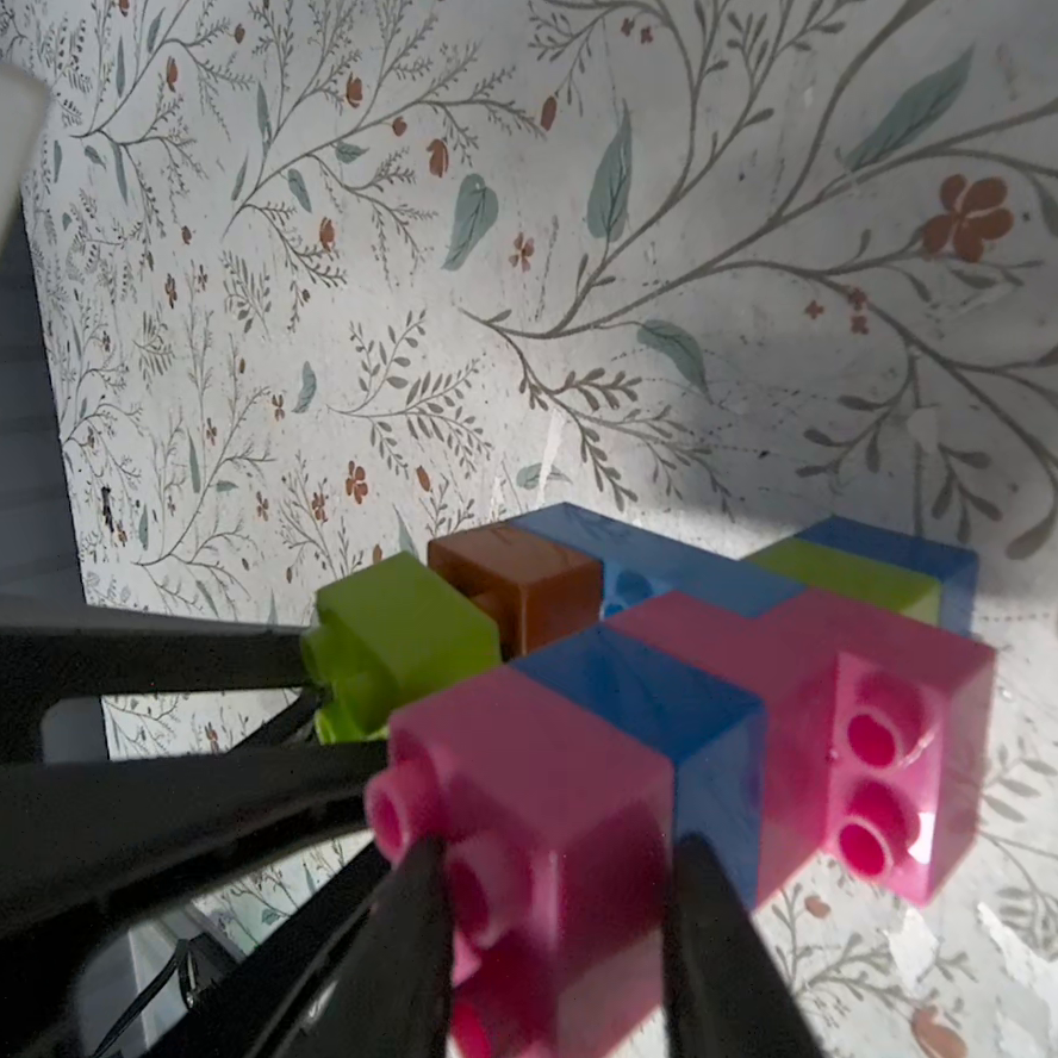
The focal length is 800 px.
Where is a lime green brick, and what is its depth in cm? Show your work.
Location: (403, 636)
Edge pixels: (316, 682), (460, 595)
Apparent size = √((460 − 316)² + (682 − 595)²) = 168 px
True size ≈ 2.9 cm
Distance from the camera = focal length × true size ÷ apparent size = 800 × 2.9 ÷ 168 = 13.8 cm
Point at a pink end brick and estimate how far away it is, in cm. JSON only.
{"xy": [910, 671], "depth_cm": 11.4}
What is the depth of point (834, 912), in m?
0.192
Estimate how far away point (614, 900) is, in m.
0.087
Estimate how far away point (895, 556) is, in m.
0.158
